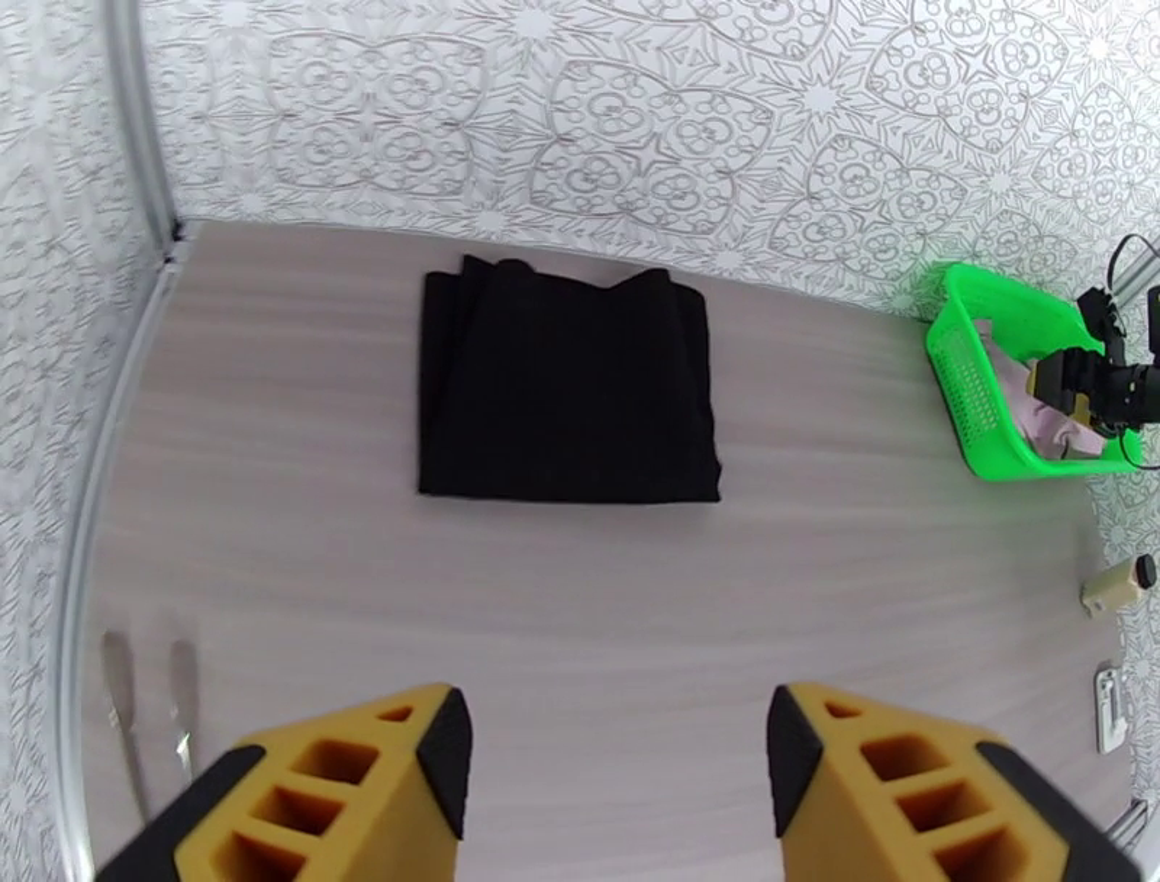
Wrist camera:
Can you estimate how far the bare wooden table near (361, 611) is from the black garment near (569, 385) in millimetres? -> 221 mm
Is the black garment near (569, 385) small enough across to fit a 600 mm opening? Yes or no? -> Yes
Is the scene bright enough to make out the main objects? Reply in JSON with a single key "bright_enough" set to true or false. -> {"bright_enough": true}
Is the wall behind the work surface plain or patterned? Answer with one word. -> Patterned
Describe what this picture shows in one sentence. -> A folded black cloth lies on a wood-grain surface in front of yellow and black gripper fingers, with a bright green basket holding pink fabric off to the right.
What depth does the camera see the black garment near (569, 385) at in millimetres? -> 453 mm
